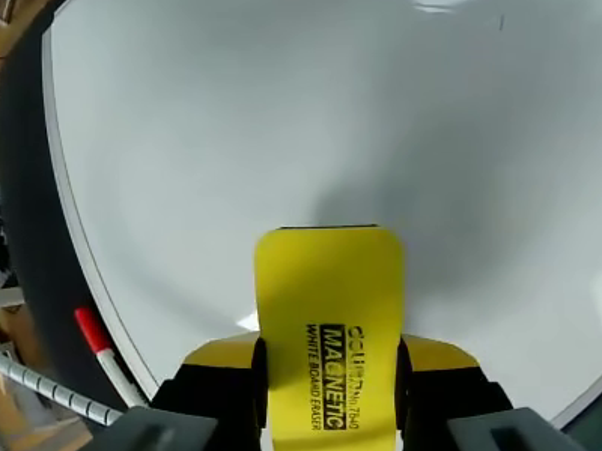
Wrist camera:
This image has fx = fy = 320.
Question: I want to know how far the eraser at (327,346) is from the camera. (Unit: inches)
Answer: approximately 3.8in

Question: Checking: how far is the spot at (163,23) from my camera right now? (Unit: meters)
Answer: approximately 0.191m

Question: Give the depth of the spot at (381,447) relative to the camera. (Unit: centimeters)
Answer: approximately 9.3cm

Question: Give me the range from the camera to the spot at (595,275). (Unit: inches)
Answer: approximately 5.3in

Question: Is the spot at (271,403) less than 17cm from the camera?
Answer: yes

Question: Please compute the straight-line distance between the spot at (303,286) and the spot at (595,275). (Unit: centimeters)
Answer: approximately 18.9cm

